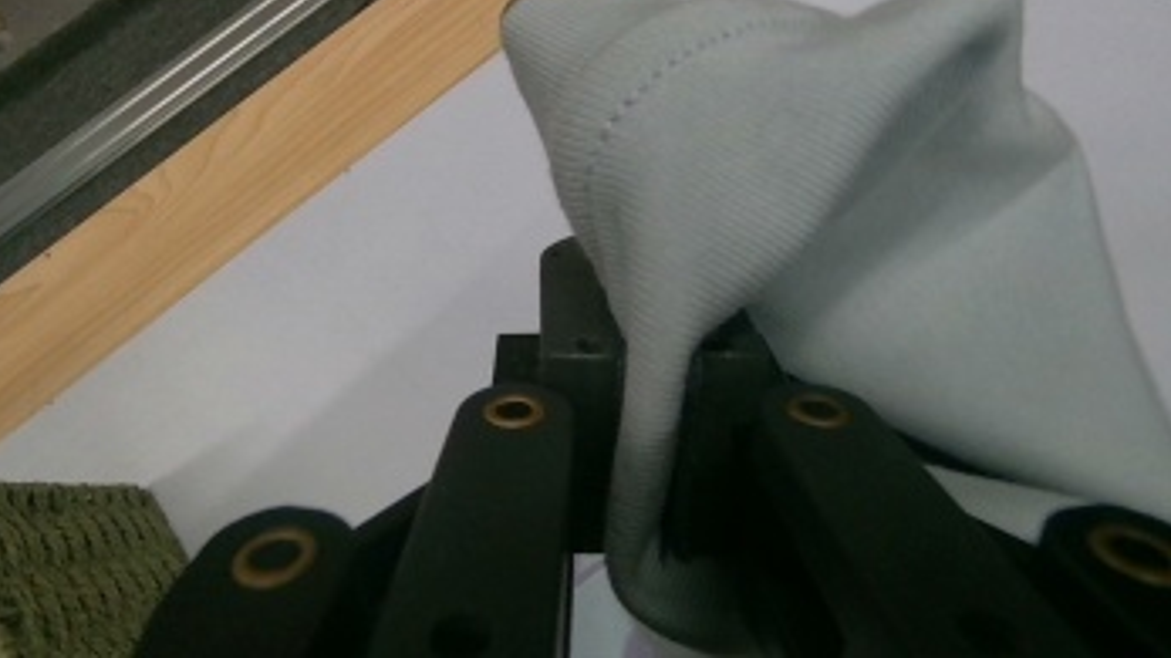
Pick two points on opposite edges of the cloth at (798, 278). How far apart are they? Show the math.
Real size ~ 6.0 cm
Edges: (617, 319), (1095, 213)
Apparent size = sqrt((1095 - 617)**2 + (319 - 213)**2) = 490 px
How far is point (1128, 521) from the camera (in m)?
0.061
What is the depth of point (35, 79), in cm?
127.1
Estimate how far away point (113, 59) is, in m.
1.268
